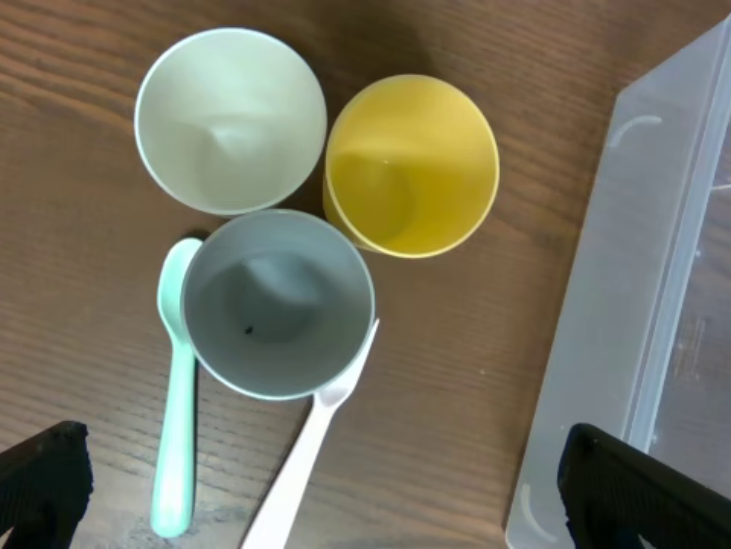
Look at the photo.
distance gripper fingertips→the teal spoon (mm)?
It's 209 millimeters.
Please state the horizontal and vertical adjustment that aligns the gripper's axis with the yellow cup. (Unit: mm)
52 millimeters right and 11 millimeters up to line up with the yellow cup.
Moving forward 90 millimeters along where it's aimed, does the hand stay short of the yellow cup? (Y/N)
Y
